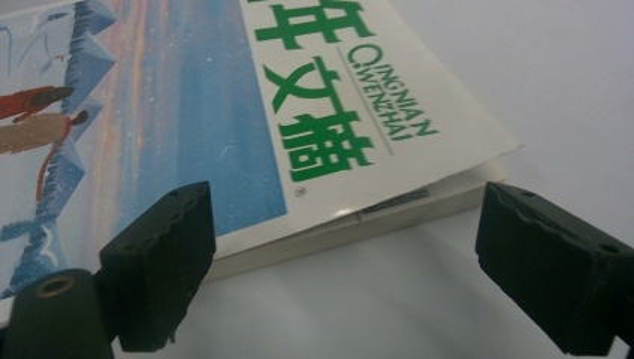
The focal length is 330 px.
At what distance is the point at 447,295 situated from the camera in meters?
0.108

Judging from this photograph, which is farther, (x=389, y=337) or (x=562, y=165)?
(x=562, y=165)

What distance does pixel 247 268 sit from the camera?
0.116m

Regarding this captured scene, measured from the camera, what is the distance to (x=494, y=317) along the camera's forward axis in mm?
104

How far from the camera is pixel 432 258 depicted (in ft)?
0.377

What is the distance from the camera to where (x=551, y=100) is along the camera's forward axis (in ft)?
0.472

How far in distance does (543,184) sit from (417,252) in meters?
0.057

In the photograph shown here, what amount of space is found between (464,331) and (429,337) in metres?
0.011

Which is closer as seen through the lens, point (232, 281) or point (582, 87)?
point (232, 281)

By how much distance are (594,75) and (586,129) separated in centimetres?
3.4

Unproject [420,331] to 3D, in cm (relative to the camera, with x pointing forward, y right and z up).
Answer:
(10.4, 3.3, -4.9)

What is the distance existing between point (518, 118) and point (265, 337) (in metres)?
0.135

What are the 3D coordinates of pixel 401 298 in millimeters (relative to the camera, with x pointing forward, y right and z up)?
(109, 29, -40)

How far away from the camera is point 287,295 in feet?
0.370

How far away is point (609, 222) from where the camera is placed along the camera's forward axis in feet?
0.378

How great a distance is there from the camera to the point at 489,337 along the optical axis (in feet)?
0.332

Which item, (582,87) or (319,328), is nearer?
(319,328)

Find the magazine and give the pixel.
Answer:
(225, 112)
